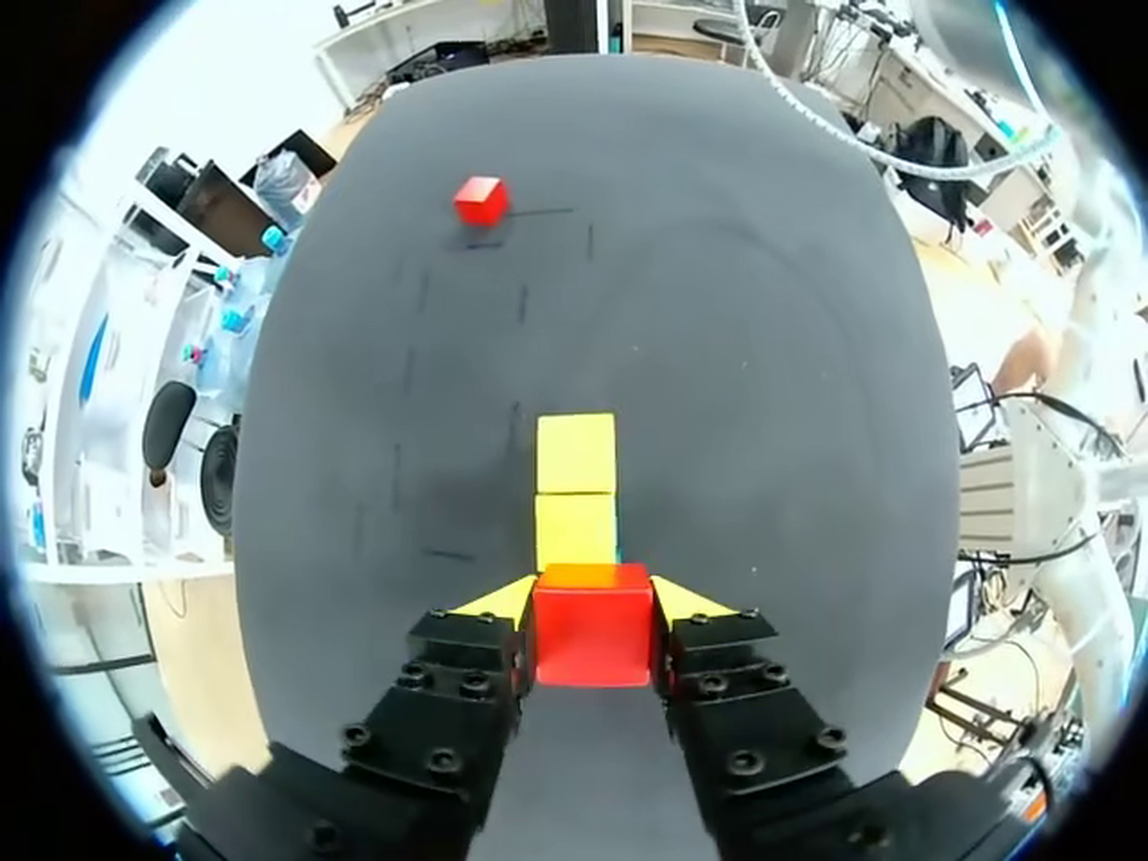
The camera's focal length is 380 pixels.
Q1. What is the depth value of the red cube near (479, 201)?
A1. 24.2 cm

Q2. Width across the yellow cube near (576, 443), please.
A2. 2.9 cm

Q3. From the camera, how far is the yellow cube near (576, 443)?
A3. 14.7 cm

